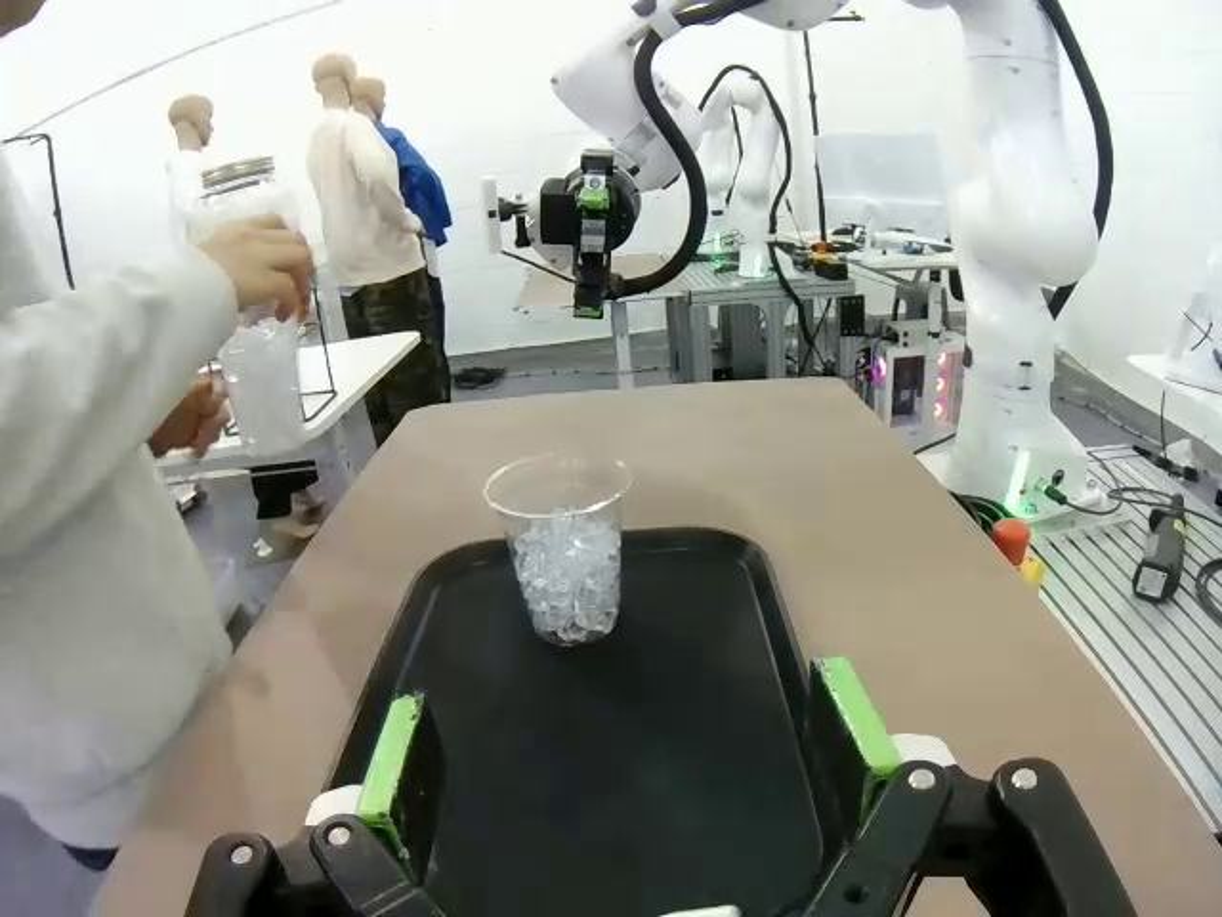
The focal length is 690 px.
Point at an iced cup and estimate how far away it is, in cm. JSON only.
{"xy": [558, 491], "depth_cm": 45.9}
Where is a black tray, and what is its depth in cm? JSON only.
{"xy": [631, 778], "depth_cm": 34.0}
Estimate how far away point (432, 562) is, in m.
0.525
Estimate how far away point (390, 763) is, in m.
0.109
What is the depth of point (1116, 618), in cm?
55.2
